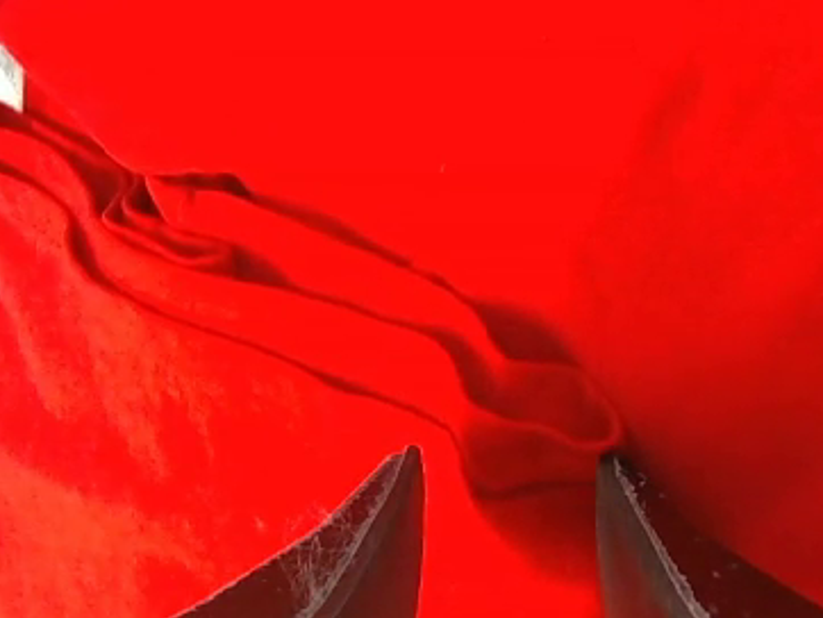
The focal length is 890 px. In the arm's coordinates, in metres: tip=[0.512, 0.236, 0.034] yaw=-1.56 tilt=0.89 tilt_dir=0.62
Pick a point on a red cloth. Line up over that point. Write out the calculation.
Red cloth: pixel (494, 139)
Where the gripper would land: (523, 473)
Offset right in the picture ≈ -0.006 m
Offset up in the picture ≈ 0.056 m
Picture right, in the arm's axes = (cos(yaw), sin(yaw)) = (cos(-1.56), sin(-1.56)) = (0.011, -1.000)
Picture up, in the arm's axes = (-sin(yaw), cos(yaw)) = (1.000, 0.011)
Move = offset right × picture right + offset up × picture up = -0.006 × (0.011, -1.000) + 0.056 × (1.000, 0.011) = (0.056, 0.007) m
Target = tip + move = (0.512, 0.236) + (0.056, 0.007) = (0.568, 0.243) m
Distance to move = √(0.056² + 0.007²) = 0.056 m
Lined up already (within 0.02 m)? 0.056 ≥ 0.02, so no
